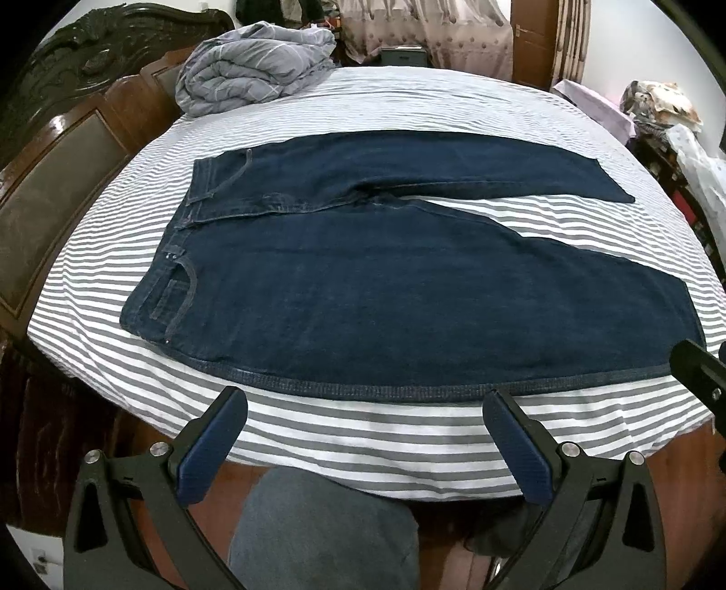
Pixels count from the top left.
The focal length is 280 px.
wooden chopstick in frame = N.
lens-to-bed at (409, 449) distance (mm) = 214
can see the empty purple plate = N.
